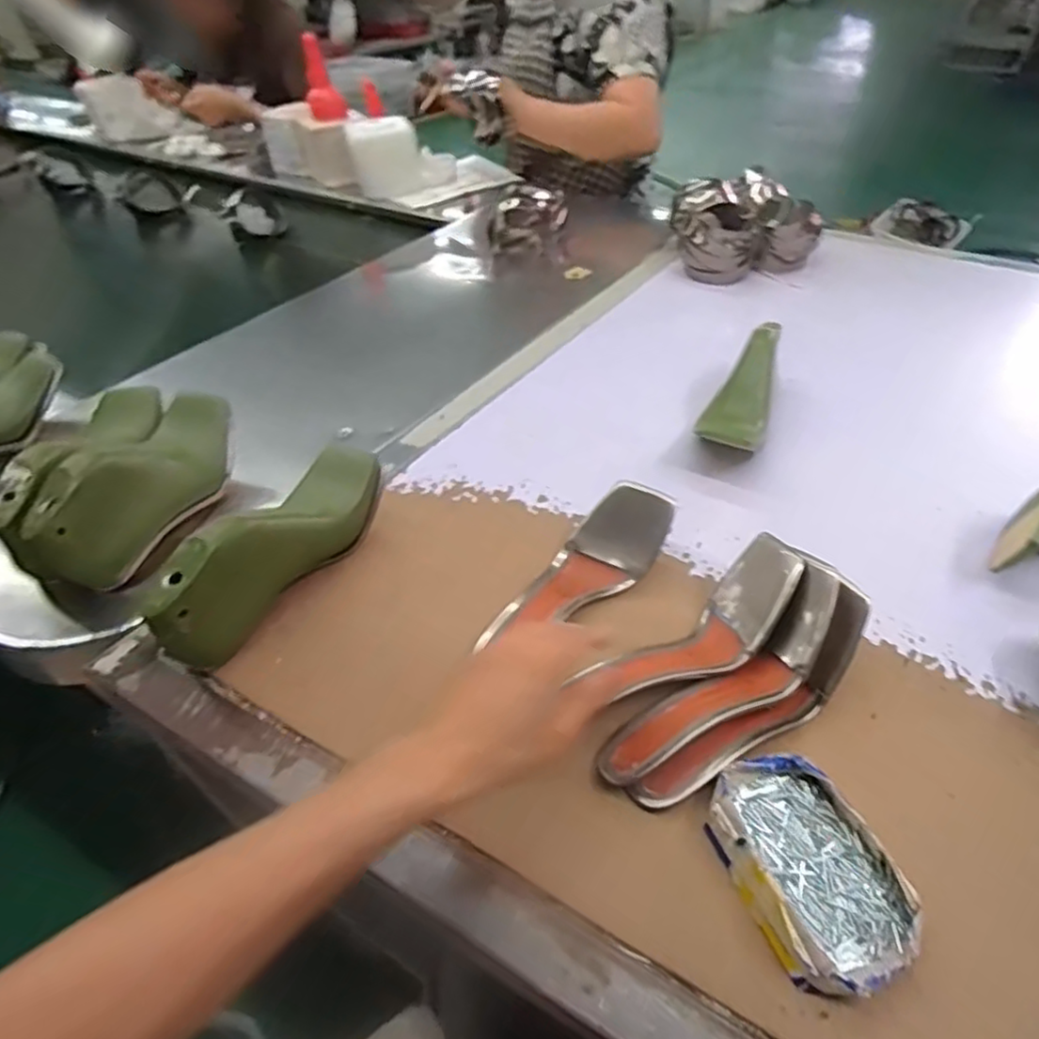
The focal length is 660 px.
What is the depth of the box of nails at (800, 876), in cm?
38.8
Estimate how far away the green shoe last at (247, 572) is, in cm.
53.7
